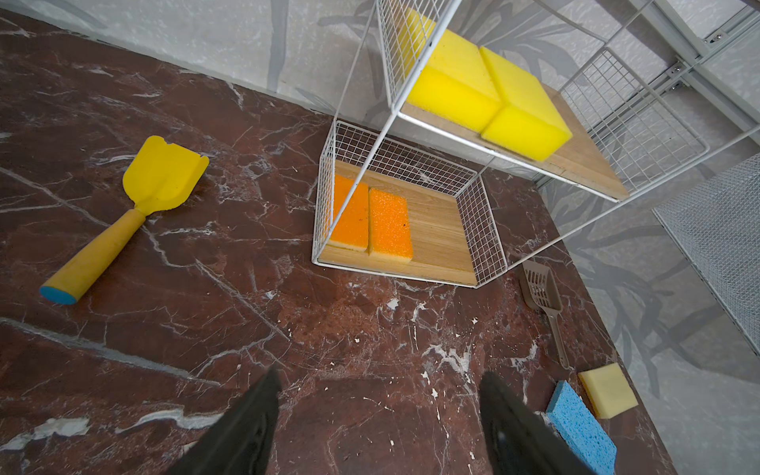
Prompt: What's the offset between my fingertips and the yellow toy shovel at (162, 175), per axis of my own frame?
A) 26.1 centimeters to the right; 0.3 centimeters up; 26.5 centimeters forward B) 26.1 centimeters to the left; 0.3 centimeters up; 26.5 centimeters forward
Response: B) 26.1 centimeters to the left; 0.3 centimeters up; 26.5 centimeters forward

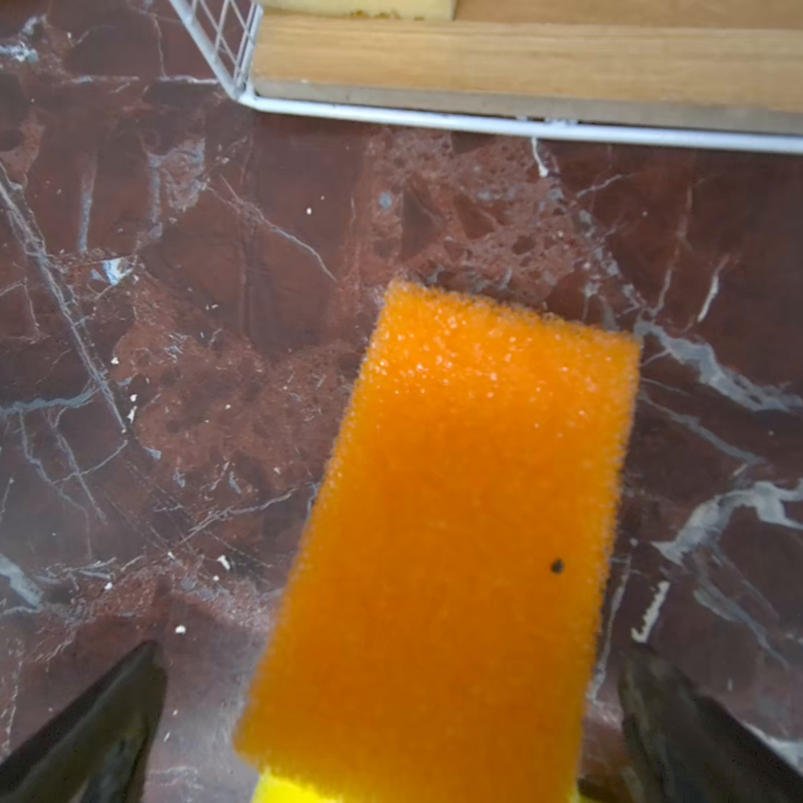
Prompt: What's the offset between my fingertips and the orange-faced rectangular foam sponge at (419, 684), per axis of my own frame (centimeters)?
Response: 0.8 centimeters to the right; 0.6 centimeters down; 0.0 centimeters back

